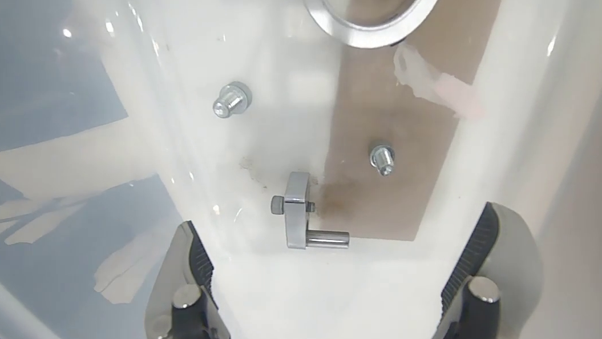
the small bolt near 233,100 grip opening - 1.3 centimeters
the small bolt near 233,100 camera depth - 11.8 centimeters
